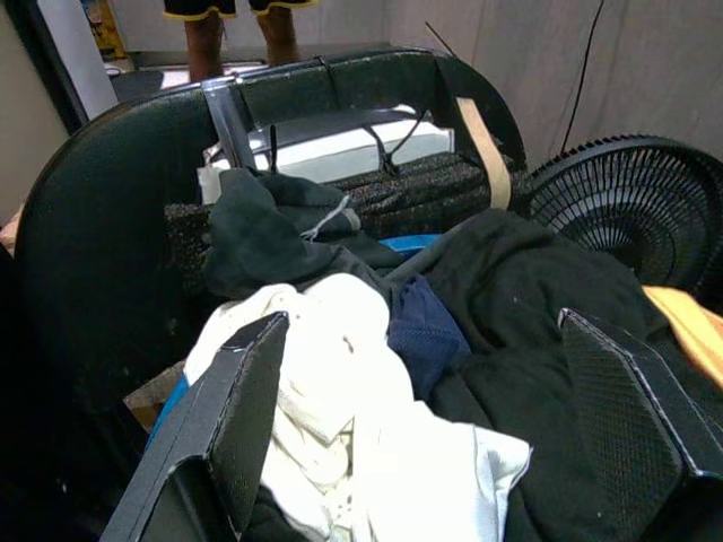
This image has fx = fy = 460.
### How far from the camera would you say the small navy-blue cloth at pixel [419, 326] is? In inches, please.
8.0 inches.

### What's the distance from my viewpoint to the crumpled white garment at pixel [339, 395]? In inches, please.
6.5 inches.

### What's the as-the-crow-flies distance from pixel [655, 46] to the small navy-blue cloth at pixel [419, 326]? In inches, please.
27.4 inches.

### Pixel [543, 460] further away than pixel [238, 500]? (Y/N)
Y.

